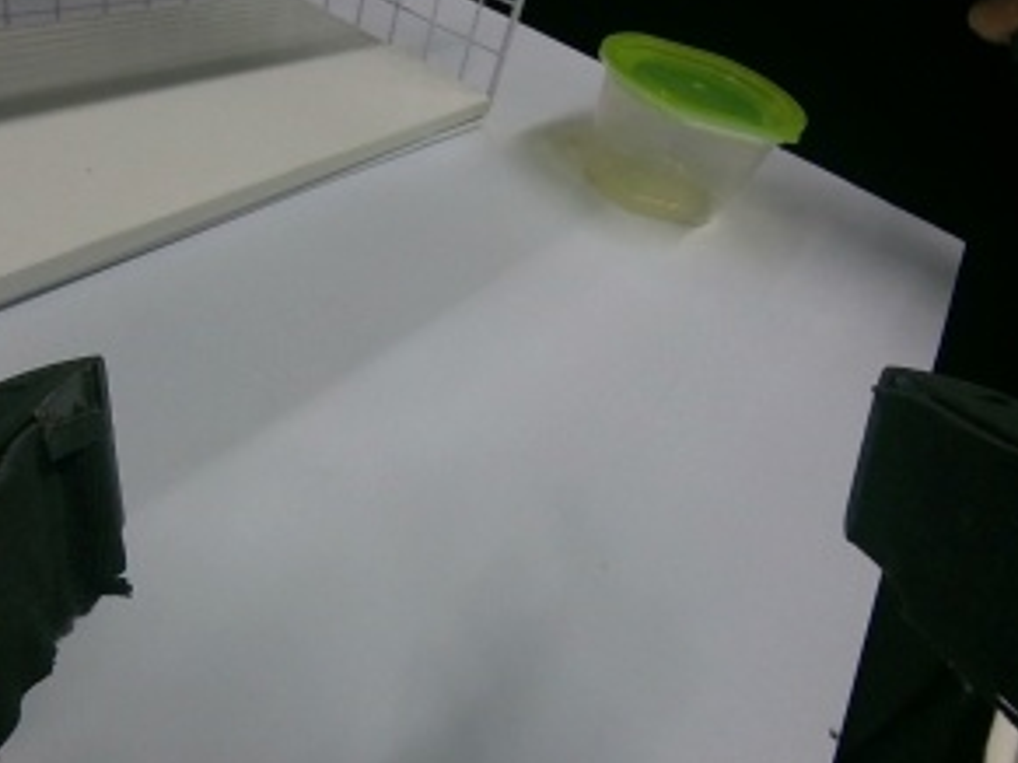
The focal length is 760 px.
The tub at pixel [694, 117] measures 8.1 centimetres across.
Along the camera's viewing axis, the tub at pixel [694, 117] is 33.5 centimetres out.
